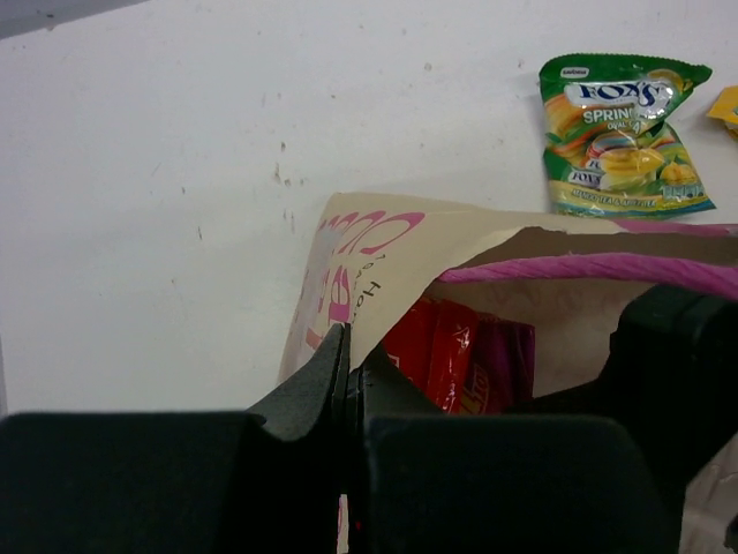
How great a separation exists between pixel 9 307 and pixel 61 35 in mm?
294

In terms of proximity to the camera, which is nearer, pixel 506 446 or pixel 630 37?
pixel 506 446

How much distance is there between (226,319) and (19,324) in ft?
0.679

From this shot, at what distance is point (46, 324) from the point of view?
0.426 m

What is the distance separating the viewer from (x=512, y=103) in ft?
1.408

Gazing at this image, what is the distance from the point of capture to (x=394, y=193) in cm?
42.3

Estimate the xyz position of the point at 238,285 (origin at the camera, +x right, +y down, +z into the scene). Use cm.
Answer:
(-12.9, 0.5, 41.9)

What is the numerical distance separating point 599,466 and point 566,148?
420 millimetres

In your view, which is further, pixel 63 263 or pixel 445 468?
pixel 63 263

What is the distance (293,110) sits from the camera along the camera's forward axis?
1.459 ft

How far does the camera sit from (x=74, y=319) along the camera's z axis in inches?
16.74

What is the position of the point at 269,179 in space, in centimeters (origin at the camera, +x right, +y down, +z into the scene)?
(-10.3, -9.8, 43.4)

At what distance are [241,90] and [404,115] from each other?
0.168m

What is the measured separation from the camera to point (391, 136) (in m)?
0.432

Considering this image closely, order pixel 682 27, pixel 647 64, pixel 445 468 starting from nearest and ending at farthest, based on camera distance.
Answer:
pixel 445 468 < pixel 647 64 < pixel 682 27

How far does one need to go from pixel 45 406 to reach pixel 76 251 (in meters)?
0.149

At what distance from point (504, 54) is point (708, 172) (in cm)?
21.8

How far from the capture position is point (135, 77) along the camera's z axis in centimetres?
46.4

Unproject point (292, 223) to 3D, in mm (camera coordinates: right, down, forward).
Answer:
(-79, -54, 425)

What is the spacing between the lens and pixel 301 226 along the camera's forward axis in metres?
0.424

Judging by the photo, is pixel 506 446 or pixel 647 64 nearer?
pixel 506 446

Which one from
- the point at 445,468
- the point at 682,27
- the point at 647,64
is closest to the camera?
the point at 445,468

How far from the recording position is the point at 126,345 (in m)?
0.417
